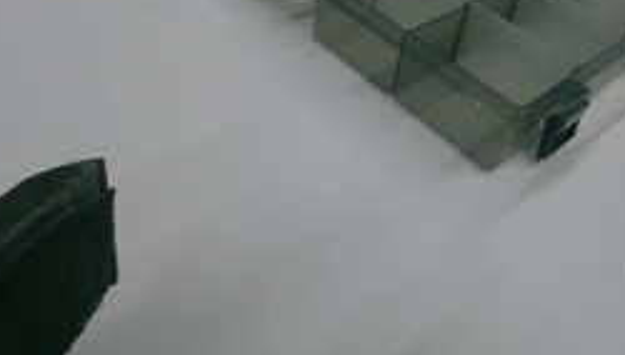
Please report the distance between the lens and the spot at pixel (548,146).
24.2 cm
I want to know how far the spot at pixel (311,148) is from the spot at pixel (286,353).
9.5 cm
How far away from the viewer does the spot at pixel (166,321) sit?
19.4 cm
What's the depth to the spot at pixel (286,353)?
19.0 cm
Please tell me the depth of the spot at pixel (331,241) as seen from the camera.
22.0 cm
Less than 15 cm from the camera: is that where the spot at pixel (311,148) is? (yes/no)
no
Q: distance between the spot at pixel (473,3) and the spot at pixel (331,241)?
14.0 cm
